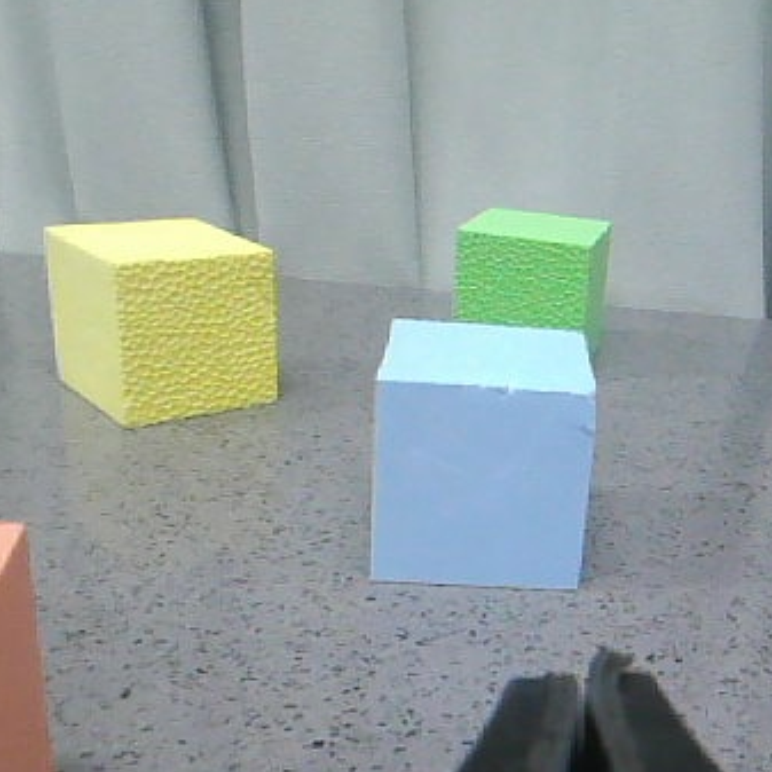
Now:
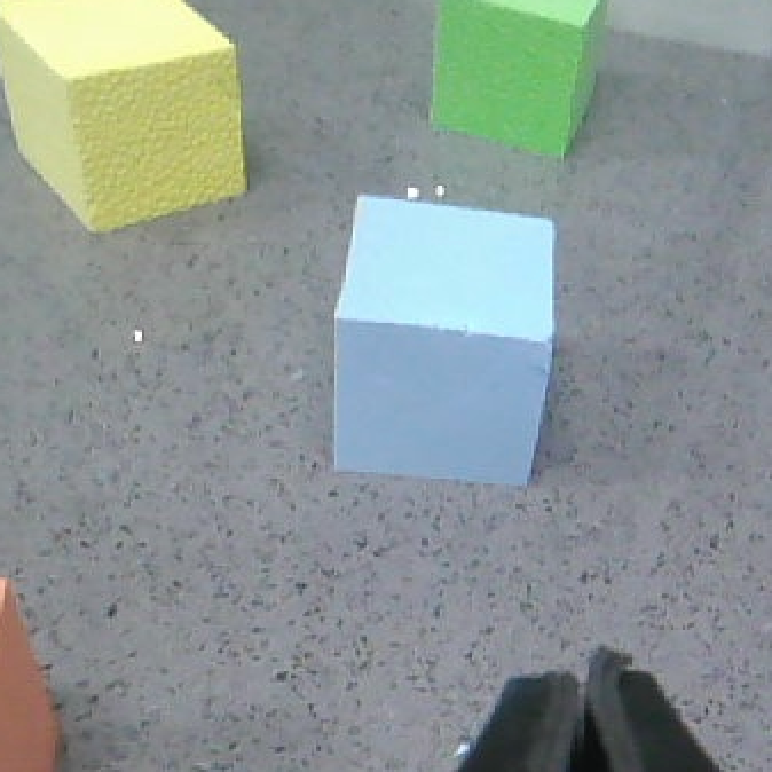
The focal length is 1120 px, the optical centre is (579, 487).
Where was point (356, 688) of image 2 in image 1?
[404, 752]
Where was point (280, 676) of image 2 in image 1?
[316, 744]
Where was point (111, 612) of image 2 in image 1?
[124, 695]
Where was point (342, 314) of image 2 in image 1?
[382, 380]
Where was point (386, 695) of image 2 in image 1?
[439, 757]
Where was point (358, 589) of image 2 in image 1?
[401, 671]
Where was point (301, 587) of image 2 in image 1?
[338, 671]
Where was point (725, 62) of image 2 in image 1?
[719, 323]
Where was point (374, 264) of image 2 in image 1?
[412, 355]
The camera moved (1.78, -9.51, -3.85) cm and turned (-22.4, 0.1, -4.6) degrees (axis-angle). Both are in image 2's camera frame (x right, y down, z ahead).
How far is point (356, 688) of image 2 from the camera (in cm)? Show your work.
In image 1: (404, 752)
Lens distortion: small
Corrected for the turn = (404, 752) rotated by (22.4, -0.1, 4.6) degrees = (401, 293)
Parallax in y = 293 - 688 = -395 px
Pixels from centre = 293 - 487 = -194 px
Depth = (focal length · move down - pixels from centre · move ahead) / parallax = (1120 · (-9.51) - (-194) · (-3.85)) / (-395) = (-10651.2 - 746.9) / (-395) = -11398.1 / (-395) = 28.9 cm
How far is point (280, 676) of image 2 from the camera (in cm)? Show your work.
In image 1: (316, 744)
Lens distortion: small
Corrected for the turn = (316, 744) rotated by (22.4, -0.1, 4.6) degrees = (314, 279)
Parallax in y = 279 - 676 = -397 px
Pixels from centre = 279 - 487 = -208 px
Depth = (focal length · move down - pixels from centre · move ahead) / parallax = (1120 · (-9.51) - (-208) · (-3.85)) / (-397) = (-10651.2 - 800.8) / (-397) = -11452 / (-397) = 28.8 cm
